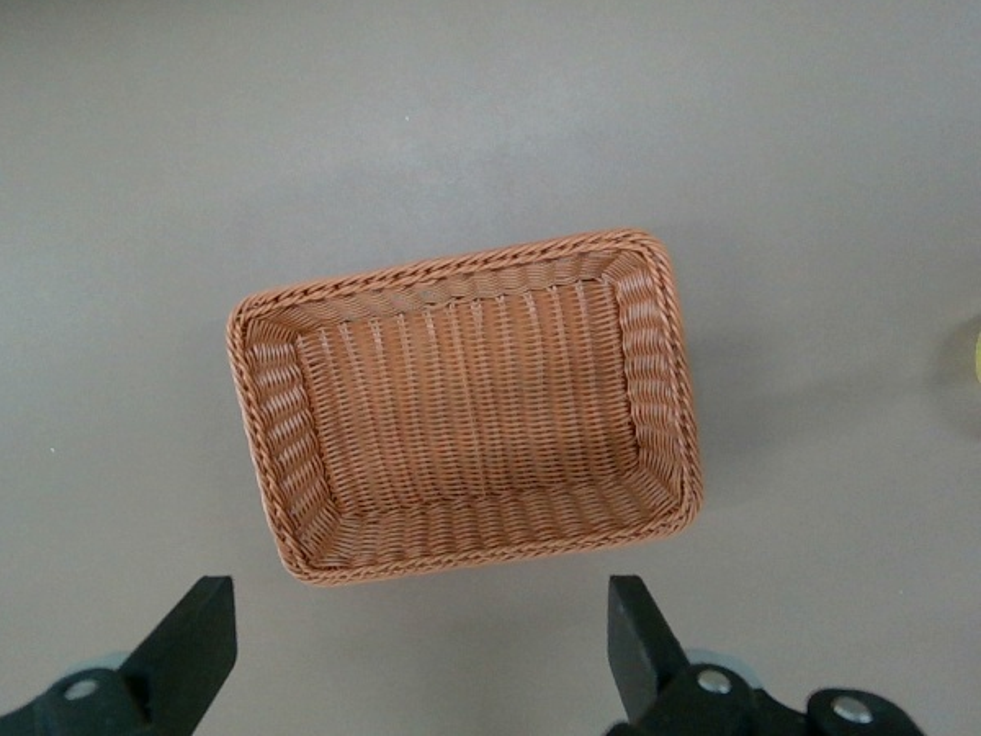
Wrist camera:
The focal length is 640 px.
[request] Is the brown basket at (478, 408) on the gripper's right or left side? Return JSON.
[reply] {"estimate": "right"}
